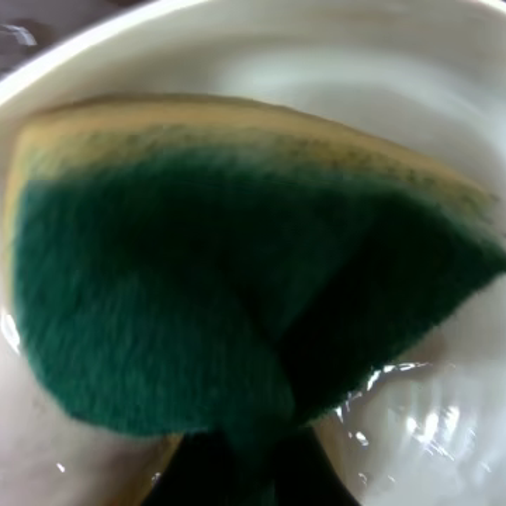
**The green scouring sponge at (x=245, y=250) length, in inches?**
3.6 in

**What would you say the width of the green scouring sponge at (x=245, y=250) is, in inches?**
2.3 in

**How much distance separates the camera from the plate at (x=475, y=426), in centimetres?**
12.4 cm

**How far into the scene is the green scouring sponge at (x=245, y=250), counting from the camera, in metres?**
0.084 m

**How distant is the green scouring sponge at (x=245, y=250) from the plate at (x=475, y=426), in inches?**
3.5 in

